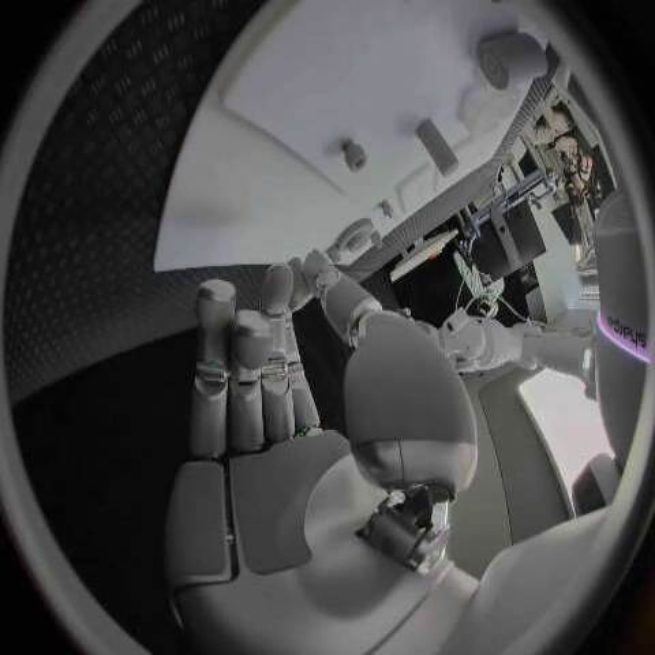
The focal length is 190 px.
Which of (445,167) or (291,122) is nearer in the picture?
(291,122)

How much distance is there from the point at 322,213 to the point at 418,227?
0.44m

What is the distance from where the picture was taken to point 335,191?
155 mm

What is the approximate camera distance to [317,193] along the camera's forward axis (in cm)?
14.5

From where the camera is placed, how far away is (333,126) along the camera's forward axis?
0.08 metres

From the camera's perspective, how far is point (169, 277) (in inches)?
4.90

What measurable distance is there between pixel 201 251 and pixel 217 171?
0.06 meters

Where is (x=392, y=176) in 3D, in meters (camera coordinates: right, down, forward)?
(0.076, -0.131, 0.167)

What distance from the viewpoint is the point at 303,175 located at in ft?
0.39

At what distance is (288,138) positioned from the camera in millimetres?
72

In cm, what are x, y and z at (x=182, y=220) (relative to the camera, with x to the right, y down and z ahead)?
(-8.7, -5.3, 8.7)

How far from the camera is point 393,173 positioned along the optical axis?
6.25 inches

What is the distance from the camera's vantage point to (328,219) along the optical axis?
0.645ft

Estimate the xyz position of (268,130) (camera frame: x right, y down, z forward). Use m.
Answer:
(-0.024, -0.071, 0.062)

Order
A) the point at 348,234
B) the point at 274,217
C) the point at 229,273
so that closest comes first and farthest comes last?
the point at 274,217
the point at 229,273
the point at 348,234

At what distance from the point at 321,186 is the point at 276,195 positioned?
1.62 inches

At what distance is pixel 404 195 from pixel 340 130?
0.19 m

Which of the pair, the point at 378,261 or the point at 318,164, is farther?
the point at 378,261

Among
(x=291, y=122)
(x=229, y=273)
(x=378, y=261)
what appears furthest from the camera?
(x=378, y=261)

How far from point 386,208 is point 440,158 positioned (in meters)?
0.13

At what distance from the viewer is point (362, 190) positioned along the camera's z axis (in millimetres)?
157

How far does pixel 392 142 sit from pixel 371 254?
1.300ft

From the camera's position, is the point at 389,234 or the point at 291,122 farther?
the point at 389,234
